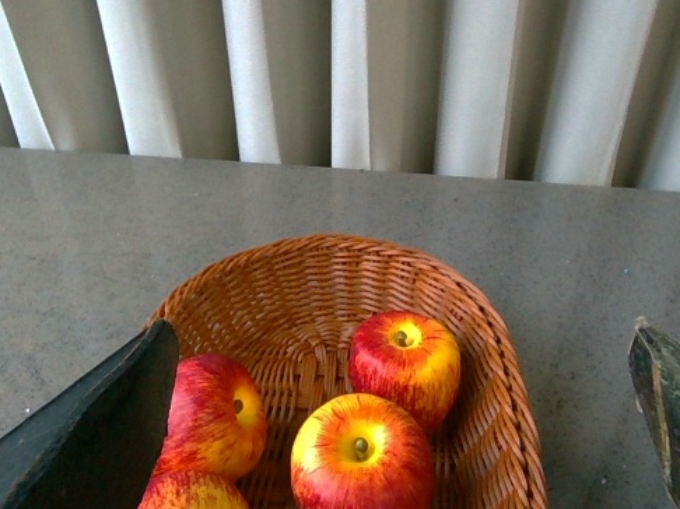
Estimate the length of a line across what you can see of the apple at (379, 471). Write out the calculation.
Actual span ~ 7.0 cm
Edges: (291, 471), (434, 471)
Span in pixels = 434 - 291 = 143 px
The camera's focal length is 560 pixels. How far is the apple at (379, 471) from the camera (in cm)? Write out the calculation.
Depth = focal length * actual span / span in pixels = 560 * 7.0 / 143 = 27.4 cm
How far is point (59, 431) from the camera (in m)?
0.070
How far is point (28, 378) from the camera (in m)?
0.409
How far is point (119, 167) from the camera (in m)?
0.705
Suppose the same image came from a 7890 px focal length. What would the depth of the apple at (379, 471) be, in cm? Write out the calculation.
Depth = focal length * actual span / span in pixels = 7890 * 7.0 / 143 = 386.2 cm
